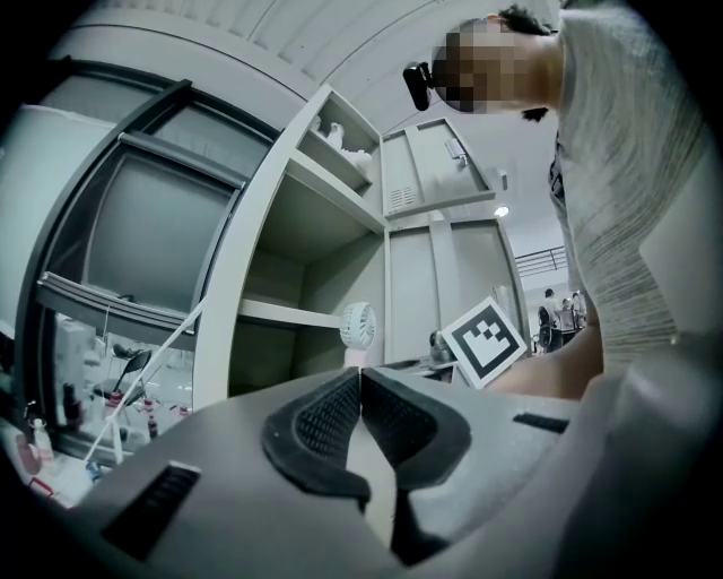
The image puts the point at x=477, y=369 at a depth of 13 cm.
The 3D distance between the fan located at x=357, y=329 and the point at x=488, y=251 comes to 30 cm.
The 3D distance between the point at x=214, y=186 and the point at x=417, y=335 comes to 120 cm.
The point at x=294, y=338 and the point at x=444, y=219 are 59 cm apart.
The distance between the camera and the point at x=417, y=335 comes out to 30 cm.
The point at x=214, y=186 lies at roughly 69 cm from the camera.
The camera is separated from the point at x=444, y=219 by 33 cm.
